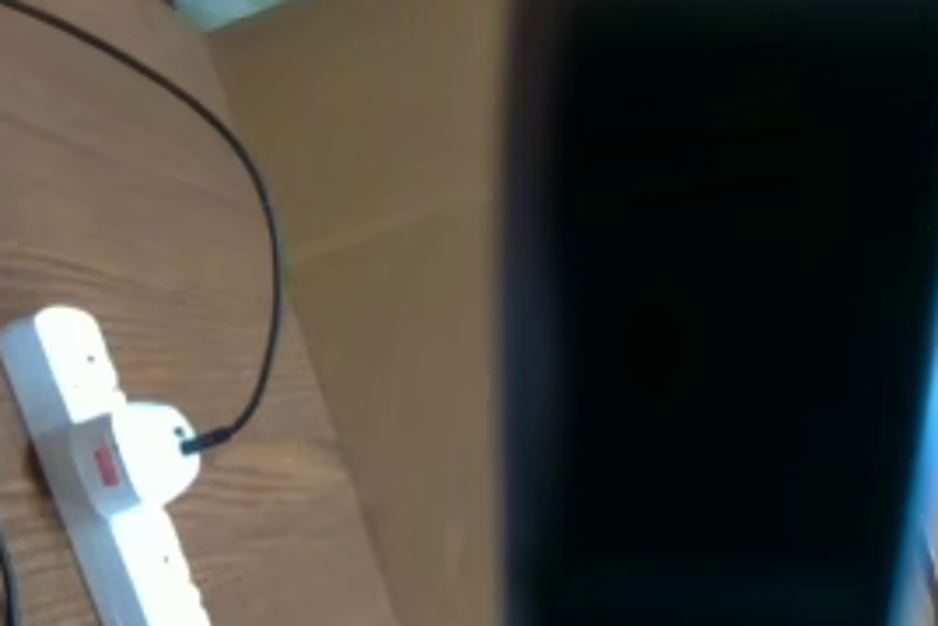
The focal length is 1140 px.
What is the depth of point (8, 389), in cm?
53.5
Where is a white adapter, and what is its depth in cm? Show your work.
Pixel: (106, 438)
Edge pixels: (68, 528), (189, 482)
Apparent size = √((189 - 68)² + (528 - 482)²) = 129 px
Physical size ≈ 5.9 cm
Distance = focal length · physical size / apparent size = 1140 · 5.9 / 129 = 52.1 cm
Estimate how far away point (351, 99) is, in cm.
97.6
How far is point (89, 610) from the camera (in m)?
0.54
